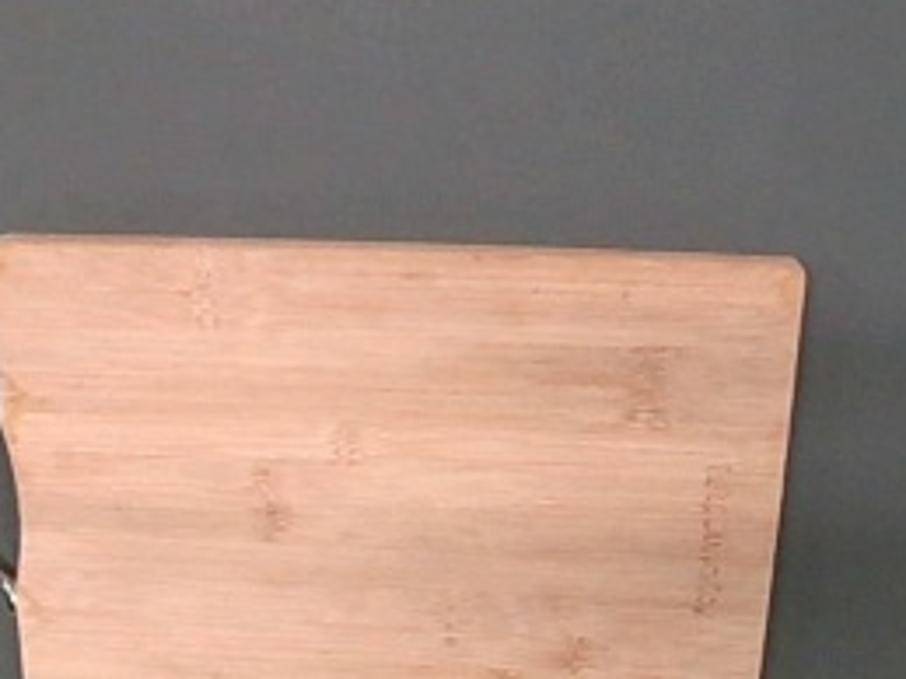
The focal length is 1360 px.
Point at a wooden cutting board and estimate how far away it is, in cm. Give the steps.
Pixel: (376, 505)
Opposite edges: (16, 491), (778, 523)
Span in pixels = √((778 − 16)² + (523 − 491)²) = 763 px
True span ≈ 32.6 cm
Depth = focal length × true span ÷ span in pixels = 1360 × 32.6 ÷ 763 = 58.1 cm
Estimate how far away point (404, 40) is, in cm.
52.8
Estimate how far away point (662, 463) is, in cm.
55.8
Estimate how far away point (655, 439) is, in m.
0.555
